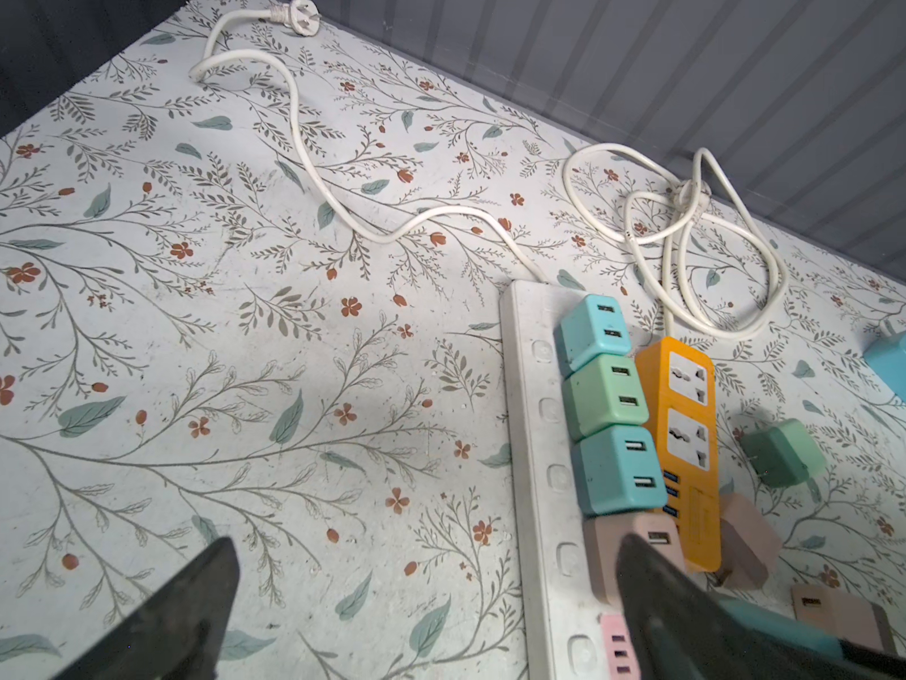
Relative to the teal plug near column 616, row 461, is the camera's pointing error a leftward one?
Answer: yes
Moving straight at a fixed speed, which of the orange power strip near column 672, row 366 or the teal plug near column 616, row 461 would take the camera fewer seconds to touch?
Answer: the teal plug
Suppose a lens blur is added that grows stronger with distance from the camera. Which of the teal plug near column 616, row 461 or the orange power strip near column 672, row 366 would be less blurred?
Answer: the teal plug
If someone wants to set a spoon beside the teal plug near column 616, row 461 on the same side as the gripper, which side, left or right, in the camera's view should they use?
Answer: left
